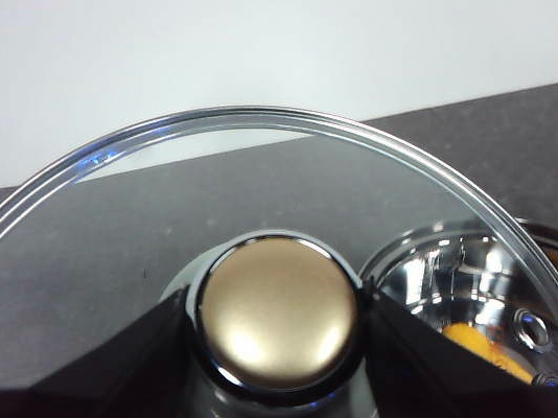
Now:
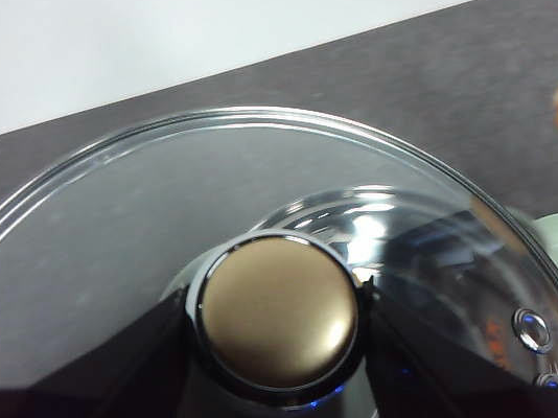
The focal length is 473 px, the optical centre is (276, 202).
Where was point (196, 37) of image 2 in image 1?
[341, 89]
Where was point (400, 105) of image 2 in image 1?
[533, 162]
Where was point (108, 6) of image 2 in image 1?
[273, 61]
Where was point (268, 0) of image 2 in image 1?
[408, 61]
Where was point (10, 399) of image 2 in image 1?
on the gripper
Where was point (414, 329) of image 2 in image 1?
on the gripper
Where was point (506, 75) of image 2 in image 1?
out of view
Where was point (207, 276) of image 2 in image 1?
moved
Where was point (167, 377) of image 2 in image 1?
on the gripper
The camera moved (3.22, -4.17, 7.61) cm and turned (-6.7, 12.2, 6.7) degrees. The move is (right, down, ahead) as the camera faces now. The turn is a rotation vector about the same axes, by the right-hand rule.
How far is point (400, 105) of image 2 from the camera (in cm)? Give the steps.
Match in image 1: (533, 162)
Lens distortion: small
Without the rotation = (533, 162) rotated by (6.7, -12.2, -6.7) degrees = (409, 89)
Parallax in y = 89 - 105 = -16 px
Pixels from centre = 89 - 202 = -113 px
Depth = (focal length × move down - pixels from centre × move ahead) / parallax = (473 × (-4.17) - (-113) × 7.61) / (-16) = (-1972.41 - (-859.93)) / (-16) = -1112.48 / (-16) = 69.5 cm
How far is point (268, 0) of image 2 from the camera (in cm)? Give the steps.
Match in image 1: (408, 61)
Lens distortion: small
Without the rotation = (408, 61) rotated by (6.7, -12.2, -6.7) degrees = (287, -5)
Parallax in x = 287 - 268 = 19 px
Pixels from centre = 287 - 276 = 11 px
Depth = (focal length × move right - pixels from centre × move ahead) / parallax = (473 × 3.22 - 11 × 7.61) / 19 = (1523.06 - 83.71) / 19 = 1439.35 / 19 = 75.8 cm
